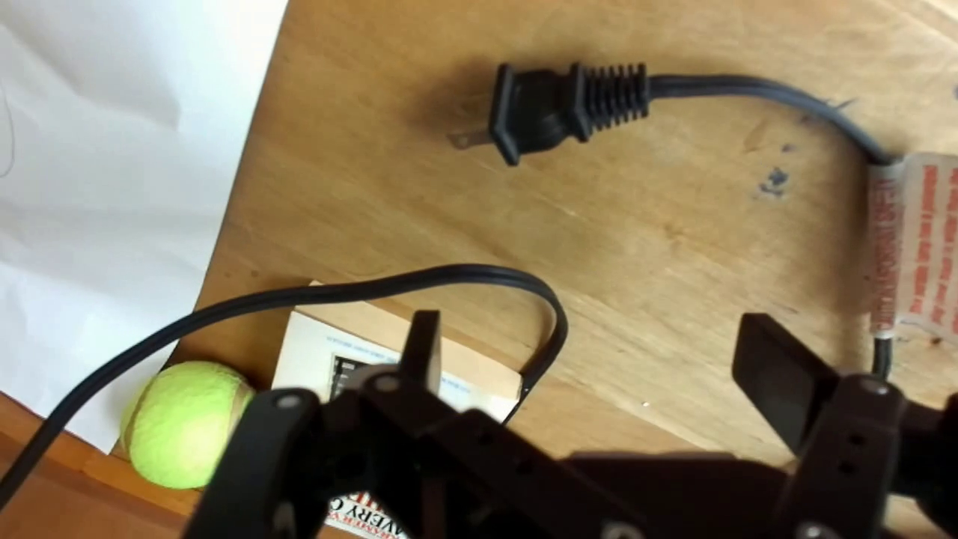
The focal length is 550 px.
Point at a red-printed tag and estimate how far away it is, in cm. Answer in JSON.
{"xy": [887, 246], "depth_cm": 17.1}
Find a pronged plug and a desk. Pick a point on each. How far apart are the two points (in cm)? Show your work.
Pronged plug: at (543, 112), depth ≈ 15.2 cm
Desk: at (635, 240), depth ≈ 19.6 cm
Difference across the image ≈ 5.0 cm
Depth difference = 19.6 − 15.2 = 4.4 cm
Total distance = √(difference across the image² + depth difference²) = √(5.0² + 4.4²) = 6.7 cm
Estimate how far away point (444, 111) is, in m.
0.182
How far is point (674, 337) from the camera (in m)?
0.220
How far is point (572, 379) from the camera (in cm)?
24.9
